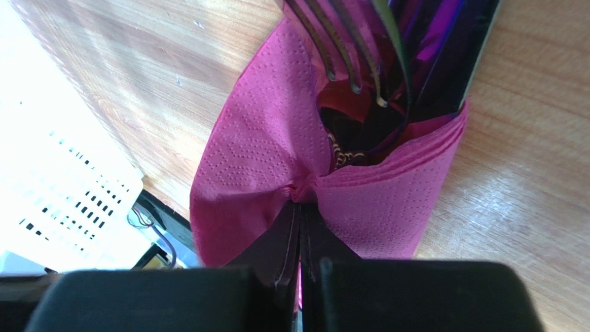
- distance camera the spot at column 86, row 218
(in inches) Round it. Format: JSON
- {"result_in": 11}
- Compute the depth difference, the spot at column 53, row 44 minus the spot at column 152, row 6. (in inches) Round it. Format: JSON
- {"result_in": 4}
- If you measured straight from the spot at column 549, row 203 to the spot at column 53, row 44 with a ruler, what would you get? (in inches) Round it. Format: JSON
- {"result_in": 11}
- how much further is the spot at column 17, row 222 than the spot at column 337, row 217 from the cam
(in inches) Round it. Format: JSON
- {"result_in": 5}
